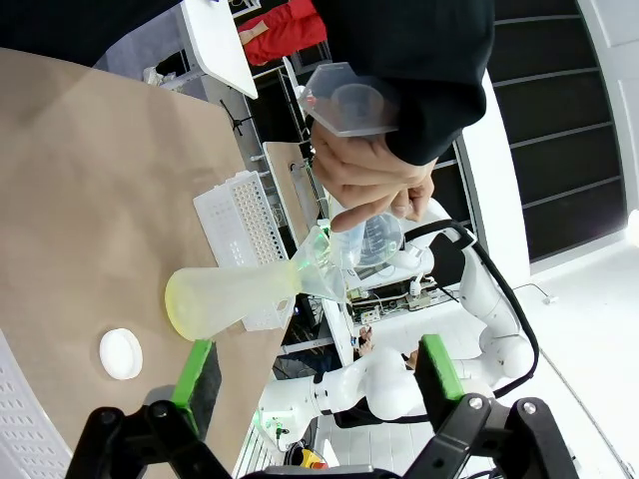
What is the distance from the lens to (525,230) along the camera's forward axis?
4.040m

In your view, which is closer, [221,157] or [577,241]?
[221,157]

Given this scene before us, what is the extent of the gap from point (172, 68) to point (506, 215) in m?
3.843

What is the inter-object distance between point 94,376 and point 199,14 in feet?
3.359

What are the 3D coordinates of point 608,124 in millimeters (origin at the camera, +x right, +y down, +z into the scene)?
(3840, -1613, 3461)

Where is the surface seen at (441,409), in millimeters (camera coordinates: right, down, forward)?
(41, 53, 105)

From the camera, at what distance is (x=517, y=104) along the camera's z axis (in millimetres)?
3597

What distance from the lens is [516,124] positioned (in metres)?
3.669

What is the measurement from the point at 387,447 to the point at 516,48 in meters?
4.508

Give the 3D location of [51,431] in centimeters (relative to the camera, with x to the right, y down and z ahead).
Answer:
(-15.9, 11.1, 15.2)

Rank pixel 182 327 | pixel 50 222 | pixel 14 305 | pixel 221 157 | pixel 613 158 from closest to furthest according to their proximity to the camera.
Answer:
pixel 14 305 → pixel 50 222 → pixel 182 327 → pixel 221 157 → pixel 613 158

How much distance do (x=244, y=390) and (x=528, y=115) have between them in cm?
442.6

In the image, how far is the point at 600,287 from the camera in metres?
3.277

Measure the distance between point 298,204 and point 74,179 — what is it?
1.810 metres

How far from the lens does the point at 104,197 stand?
0.368 metres

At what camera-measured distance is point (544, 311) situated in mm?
3468

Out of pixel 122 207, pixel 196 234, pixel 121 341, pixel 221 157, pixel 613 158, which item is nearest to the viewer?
pixel 121 341

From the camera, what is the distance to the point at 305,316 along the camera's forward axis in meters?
2.852

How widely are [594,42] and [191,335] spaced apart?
5.328m

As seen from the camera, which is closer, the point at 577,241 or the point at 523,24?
the point at 523,24

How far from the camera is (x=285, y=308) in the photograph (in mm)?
712

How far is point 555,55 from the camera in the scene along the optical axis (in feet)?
10.907

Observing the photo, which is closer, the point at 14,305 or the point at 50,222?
the point at 14,305
